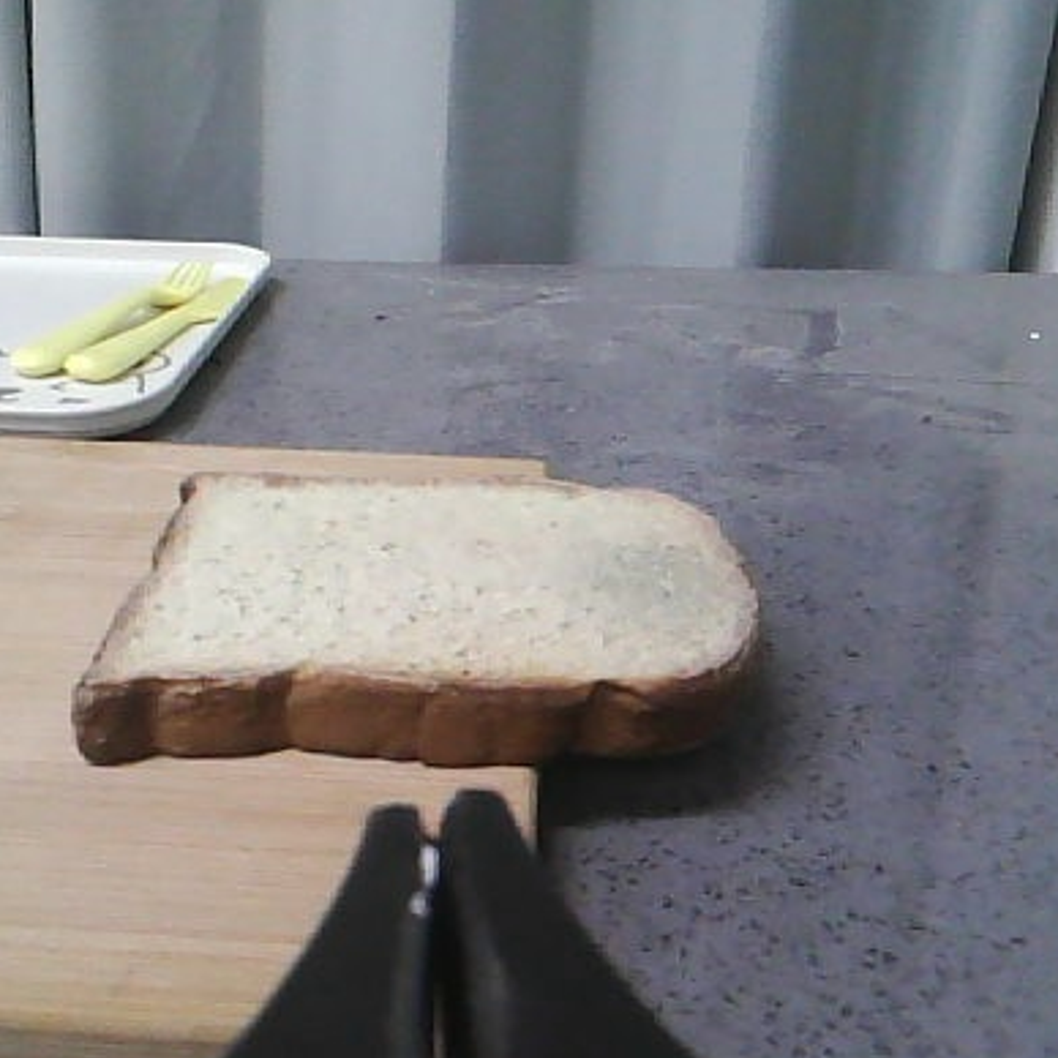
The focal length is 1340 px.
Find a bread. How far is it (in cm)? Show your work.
Pixel: (443, 620)
Opposite edges: (116, 618), (757, 623)
Apparent size = √((757 - 116)² + (623 - 618)²) = 641 px
Actual size ≈ 13.6 cm
Depth = focal length · actual size / apparent size = 1340 · 13.6 / 641 = 28.4 cm
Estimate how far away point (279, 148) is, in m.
0.760
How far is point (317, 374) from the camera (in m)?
0.547
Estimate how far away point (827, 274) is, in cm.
71.1
